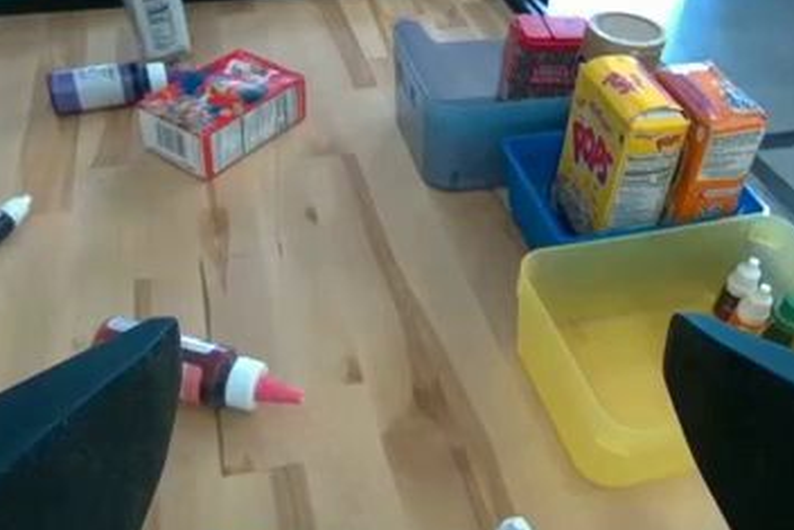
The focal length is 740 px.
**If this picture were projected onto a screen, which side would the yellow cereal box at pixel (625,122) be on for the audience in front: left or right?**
right

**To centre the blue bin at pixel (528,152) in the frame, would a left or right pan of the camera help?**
right

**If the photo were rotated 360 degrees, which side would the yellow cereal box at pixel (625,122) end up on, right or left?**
right

